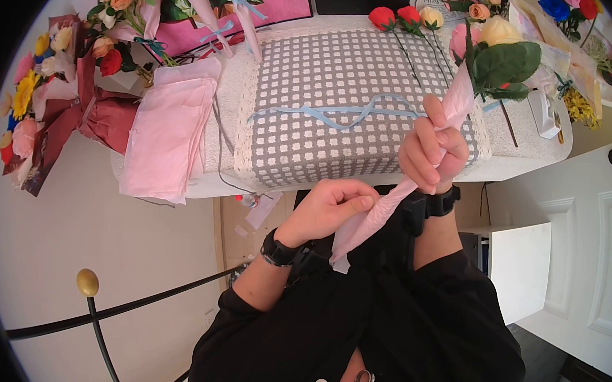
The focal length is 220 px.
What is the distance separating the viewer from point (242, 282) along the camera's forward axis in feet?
1.101

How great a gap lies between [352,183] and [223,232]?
1226mm

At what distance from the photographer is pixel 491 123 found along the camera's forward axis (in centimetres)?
31.8

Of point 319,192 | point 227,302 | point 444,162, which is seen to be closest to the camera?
point 444,162

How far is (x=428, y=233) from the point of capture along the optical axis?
29.1cm

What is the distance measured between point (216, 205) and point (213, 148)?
0.994 meters

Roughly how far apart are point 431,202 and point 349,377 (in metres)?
0.238

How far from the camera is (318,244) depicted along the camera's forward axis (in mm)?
316

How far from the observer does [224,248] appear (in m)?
1.299

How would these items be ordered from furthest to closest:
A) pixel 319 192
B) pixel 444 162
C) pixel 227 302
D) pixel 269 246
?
pixel 227 302
pixel 269 246
pixel 319 192
pixel 444 162

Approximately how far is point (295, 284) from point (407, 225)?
0.229 metres

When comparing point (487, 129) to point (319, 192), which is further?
point (487, 129)

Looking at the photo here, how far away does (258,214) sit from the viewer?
1.299m

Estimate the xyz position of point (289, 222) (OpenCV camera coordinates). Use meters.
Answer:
(-0.023, 0.041, 0.294)

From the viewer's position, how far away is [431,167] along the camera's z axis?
19.2 cm

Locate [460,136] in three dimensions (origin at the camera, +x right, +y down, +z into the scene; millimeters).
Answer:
(165, -63, 193)

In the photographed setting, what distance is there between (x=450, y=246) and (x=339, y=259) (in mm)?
177

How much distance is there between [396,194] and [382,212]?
30mm

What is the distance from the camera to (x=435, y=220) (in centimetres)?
28.1

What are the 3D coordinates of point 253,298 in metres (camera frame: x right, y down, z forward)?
(-0.088, 0.172, 0.323)

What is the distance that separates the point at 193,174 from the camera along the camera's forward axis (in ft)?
1.281

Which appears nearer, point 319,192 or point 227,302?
point 319,192

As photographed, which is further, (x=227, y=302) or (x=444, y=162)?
(x=227, y=302)
